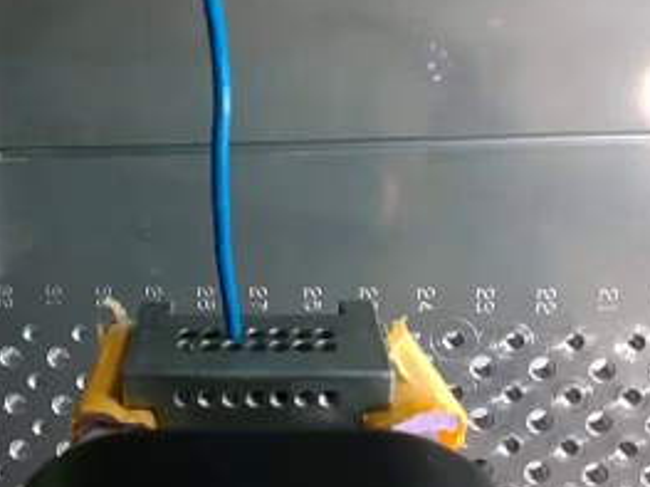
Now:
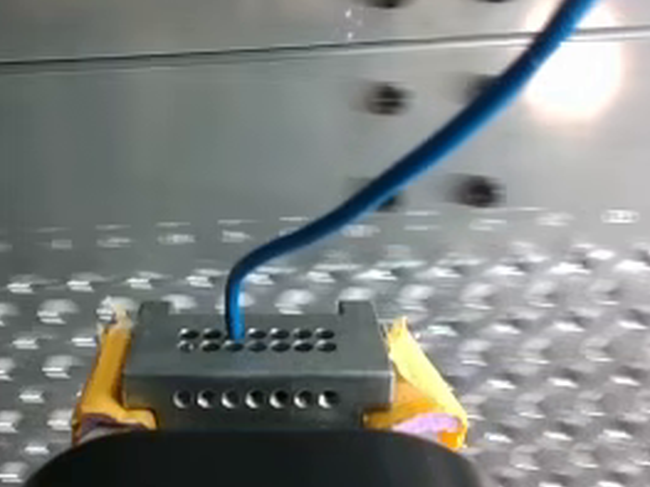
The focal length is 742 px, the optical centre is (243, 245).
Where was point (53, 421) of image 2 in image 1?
out of view
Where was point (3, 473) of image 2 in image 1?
out of view
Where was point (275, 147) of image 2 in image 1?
out of view
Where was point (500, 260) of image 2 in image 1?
out of view
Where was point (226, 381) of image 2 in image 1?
moved
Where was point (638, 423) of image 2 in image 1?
out of view
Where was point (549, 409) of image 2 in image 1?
out of view
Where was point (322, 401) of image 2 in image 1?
moved
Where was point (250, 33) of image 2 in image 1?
out of view
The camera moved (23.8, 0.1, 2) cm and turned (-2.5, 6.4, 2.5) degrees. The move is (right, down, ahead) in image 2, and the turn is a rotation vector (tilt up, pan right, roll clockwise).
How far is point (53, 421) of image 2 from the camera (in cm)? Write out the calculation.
Same point in image 1: out of view, so can't triangulate
Estimated depth: about 26.1 cm
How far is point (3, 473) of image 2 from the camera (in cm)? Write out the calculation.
Same point in image 1: out of view, so can't triangulate
Estimated depth: about 26.7 cm
